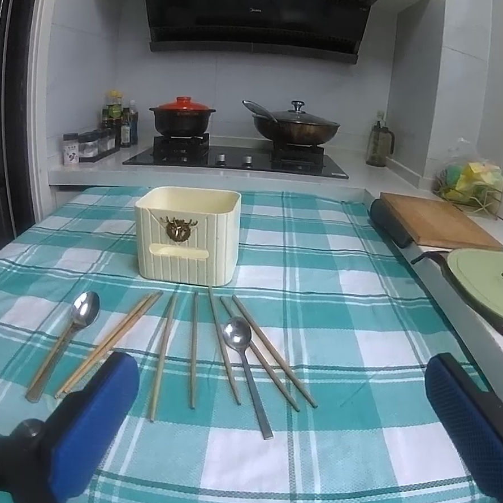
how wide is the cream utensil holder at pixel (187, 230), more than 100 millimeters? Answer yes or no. yes
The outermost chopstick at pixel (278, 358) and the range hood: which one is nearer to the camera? the outermost chopstick
